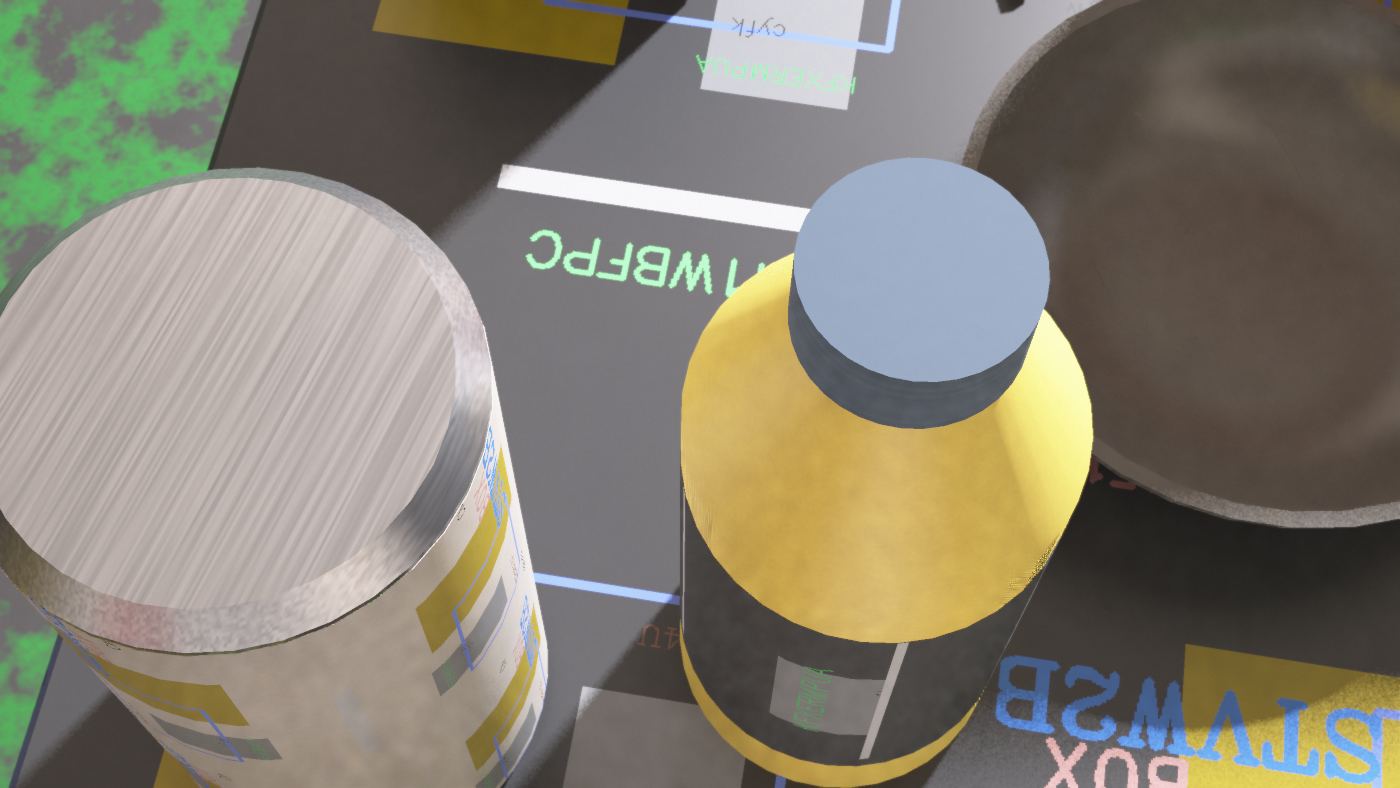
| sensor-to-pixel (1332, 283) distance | 15 inches. |
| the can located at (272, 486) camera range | 9 inches. |
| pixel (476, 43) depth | 16 inches. |
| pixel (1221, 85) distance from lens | 15 inches. |
